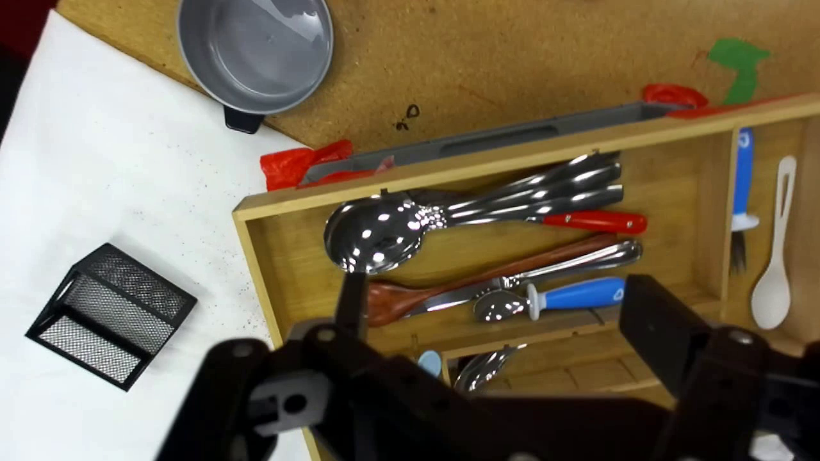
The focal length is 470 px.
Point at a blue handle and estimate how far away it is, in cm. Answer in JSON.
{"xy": [744, 138], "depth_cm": 33.3}
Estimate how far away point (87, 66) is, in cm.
42.5
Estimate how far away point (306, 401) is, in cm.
11.5
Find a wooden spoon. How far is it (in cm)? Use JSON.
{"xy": [394, 298], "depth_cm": 37.5}
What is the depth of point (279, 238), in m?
0.367
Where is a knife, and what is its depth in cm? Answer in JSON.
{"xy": [619, 255], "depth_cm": 38.2}
